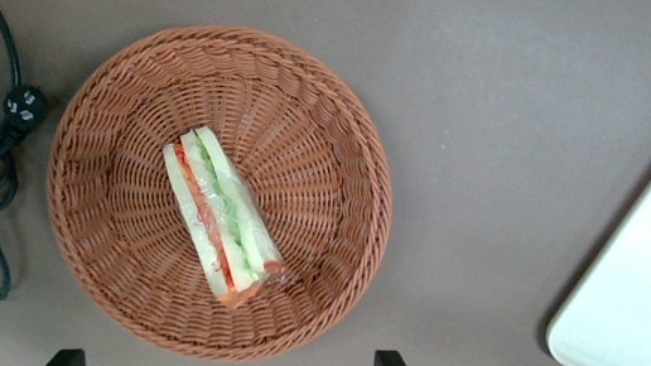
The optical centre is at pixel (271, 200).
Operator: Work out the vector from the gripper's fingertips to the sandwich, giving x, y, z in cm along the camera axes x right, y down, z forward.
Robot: (-1.4, -1.8, 19.5)
